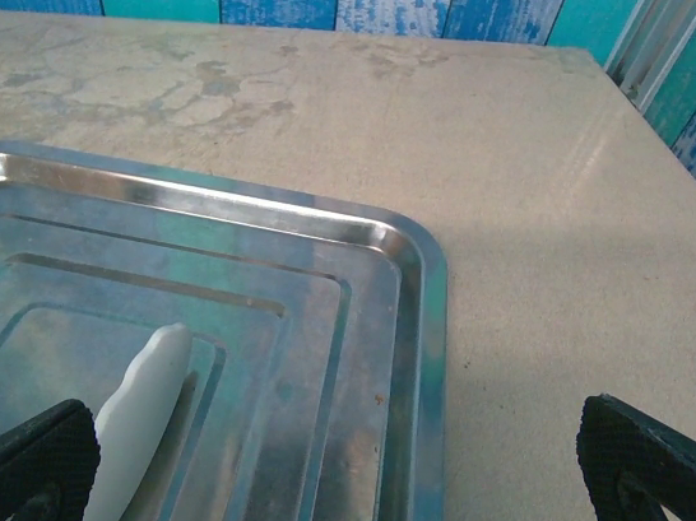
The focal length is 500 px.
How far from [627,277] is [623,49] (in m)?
0.29

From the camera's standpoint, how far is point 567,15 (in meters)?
0.43

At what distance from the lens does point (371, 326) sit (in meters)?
0.22

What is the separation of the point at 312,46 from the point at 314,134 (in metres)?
0.12

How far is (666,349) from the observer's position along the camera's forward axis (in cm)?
22.9

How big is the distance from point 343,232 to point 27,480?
0.618ft

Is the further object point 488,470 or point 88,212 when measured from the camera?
point 88,212

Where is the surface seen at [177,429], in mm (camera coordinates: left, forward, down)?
(61, 176, 61)

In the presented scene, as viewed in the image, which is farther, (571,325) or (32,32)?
(32,32)

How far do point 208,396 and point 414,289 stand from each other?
3.93 inches

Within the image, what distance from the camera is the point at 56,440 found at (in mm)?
82

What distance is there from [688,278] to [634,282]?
32 mm

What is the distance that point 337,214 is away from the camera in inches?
9.85

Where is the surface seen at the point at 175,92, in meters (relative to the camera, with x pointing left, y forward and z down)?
(0.113, 0.321, -0.110)

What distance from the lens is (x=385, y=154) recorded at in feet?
0.99

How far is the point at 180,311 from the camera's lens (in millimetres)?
210

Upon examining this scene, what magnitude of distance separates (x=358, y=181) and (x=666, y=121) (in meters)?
0.32

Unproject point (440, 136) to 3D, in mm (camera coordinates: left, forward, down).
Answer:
(-59, 321, -79)

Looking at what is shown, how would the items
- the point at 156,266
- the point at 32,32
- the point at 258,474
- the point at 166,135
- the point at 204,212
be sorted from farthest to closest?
the point at 32,32 → the point at 166,135 → the point at 204,212 → the point at 156,266 → the point at 258,474

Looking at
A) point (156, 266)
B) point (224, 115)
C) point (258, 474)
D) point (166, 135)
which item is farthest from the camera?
point (224, 115)

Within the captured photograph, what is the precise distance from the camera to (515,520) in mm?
171

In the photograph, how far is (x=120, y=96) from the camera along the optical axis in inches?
12.25

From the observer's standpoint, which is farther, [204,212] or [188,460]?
[204,212]
